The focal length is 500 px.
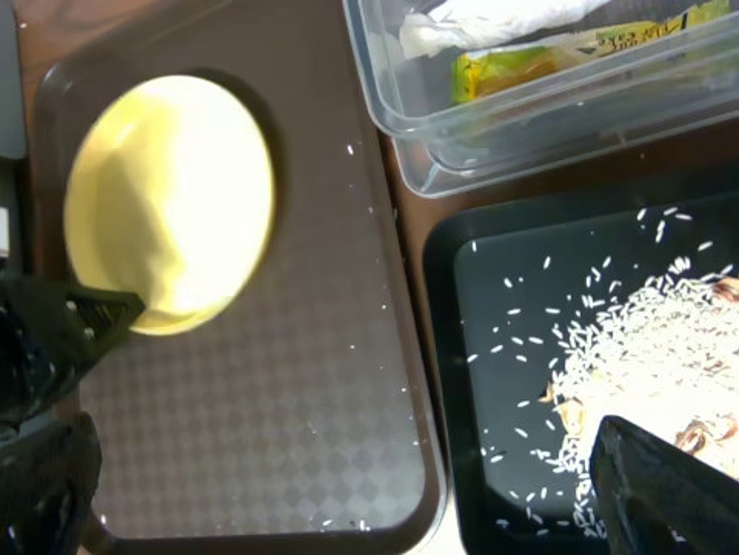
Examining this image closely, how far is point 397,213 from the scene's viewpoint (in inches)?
12.26

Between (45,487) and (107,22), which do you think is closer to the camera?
(45,487)

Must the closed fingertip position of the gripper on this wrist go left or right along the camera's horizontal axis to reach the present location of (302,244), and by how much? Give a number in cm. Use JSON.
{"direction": "left", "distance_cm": 3.9}

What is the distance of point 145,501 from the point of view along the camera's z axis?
1.177 feet

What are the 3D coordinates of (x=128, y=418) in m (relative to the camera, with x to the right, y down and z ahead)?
(-0.184, 0.107, 0.369)

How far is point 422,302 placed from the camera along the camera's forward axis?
0.301m

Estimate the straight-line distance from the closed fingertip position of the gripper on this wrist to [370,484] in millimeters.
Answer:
229

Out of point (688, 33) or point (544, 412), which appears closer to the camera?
point (688, 33)

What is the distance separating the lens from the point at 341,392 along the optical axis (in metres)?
0.314

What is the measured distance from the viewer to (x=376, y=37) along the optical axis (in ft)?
0.760

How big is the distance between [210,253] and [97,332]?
90 millimetres

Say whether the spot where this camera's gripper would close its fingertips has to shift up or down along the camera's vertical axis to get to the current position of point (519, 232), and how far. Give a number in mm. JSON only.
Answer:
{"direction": "up", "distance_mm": 60}

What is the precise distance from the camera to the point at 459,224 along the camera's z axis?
29.1cm

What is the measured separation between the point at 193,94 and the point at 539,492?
34.9 centimetres

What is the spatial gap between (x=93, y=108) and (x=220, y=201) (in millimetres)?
162

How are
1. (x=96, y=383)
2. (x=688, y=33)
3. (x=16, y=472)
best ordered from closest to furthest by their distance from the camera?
(x=16, y=472) < (x=688, y=33) < (x=96, y=383)

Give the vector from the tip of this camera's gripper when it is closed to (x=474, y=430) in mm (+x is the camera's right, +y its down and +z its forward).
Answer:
(65, 52, 192)

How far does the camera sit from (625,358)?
264mm

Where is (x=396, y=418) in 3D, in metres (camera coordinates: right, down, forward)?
(0.016, 0.084, 0.302)

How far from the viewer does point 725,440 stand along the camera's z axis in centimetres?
24.7

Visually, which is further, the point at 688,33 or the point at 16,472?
the point at 688,33

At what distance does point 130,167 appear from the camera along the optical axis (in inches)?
15.01

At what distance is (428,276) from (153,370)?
0.722ft

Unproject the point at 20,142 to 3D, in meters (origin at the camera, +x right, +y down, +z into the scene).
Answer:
(-0.314, -0.121, 0.427)

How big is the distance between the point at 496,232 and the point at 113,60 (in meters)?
0.342

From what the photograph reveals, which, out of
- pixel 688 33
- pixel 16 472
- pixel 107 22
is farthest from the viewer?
pixel 107 22
